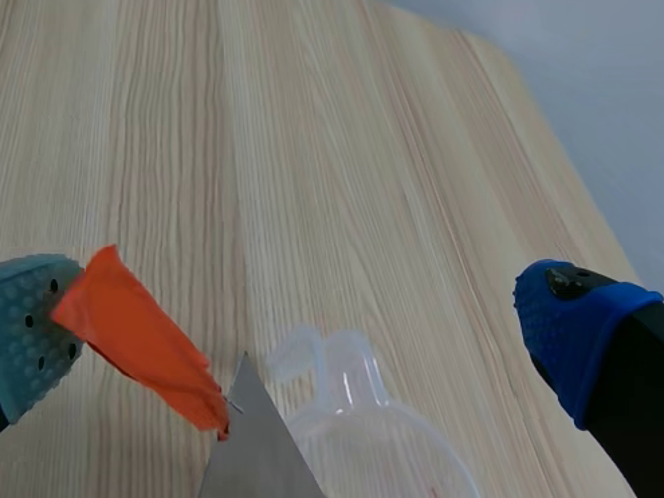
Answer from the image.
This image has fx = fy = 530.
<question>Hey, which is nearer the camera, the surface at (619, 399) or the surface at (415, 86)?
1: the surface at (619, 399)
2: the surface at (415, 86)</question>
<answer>1</answer>
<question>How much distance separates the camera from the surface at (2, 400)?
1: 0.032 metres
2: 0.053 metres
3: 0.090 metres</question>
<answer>3</answer>
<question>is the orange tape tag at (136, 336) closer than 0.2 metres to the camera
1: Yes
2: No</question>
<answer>1</answer>
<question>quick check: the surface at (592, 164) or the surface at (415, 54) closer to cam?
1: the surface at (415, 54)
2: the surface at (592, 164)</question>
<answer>1</answer>
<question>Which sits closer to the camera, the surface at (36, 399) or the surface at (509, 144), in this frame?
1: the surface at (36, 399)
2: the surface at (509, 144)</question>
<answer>1</answer>
